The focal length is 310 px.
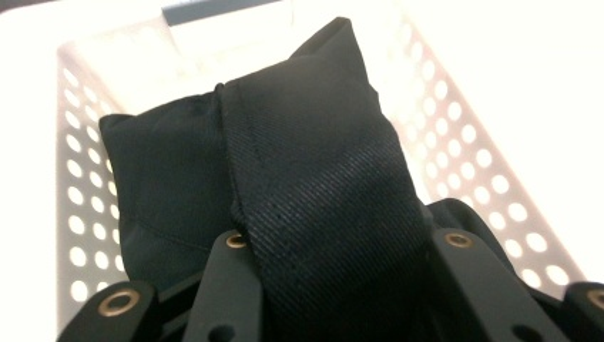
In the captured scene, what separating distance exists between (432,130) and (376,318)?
0.150 m

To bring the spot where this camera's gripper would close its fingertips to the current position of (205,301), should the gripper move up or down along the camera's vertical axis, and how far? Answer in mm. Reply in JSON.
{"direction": "down", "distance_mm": 16}

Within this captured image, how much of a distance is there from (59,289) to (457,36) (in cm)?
33.4

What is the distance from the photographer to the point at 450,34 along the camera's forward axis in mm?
281

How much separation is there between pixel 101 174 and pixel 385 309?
0.562 feet

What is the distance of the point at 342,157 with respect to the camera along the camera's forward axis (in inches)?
2.79

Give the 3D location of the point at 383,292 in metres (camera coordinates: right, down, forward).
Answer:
(0.018, 0.027, 0.067)

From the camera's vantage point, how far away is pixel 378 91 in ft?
0.789

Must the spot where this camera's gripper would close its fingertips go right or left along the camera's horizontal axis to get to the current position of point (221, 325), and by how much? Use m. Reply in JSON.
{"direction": "left", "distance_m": 0.023}

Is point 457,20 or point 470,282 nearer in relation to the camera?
point 470,282

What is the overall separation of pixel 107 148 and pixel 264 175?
0.526 feet

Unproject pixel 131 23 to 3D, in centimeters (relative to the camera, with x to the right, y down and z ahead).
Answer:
(-10.1, -8.8, 18.2)

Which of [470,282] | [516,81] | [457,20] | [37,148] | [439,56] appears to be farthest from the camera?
[457,20]

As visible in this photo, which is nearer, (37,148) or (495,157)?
(495,157)

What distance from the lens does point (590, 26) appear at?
28.7cm

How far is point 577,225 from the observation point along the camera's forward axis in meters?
0.214

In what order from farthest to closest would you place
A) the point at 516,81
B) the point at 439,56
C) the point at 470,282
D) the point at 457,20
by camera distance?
the point at 457,20 → the point at 516,81 → the point at 439,56 → the point at 470,282

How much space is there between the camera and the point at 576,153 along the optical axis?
23.6 cm

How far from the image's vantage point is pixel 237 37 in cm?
21.1

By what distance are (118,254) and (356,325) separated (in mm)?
146

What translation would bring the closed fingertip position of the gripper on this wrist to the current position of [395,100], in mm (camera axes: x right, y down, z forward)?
(57, -58, 109)

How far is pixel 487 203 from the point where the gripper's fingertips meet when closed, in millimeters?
102

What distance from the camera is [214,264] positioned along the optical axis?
6.7cm

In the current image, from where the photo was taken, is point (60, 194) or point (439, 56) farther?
point (439, 56)

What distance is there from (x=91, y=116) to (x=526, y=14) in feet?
1.230

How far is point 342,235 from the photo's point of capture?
0.215 feet

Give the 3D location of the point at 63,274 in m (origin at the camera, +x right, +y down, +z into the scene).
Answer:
(-0.098, 0.042, 0.126)
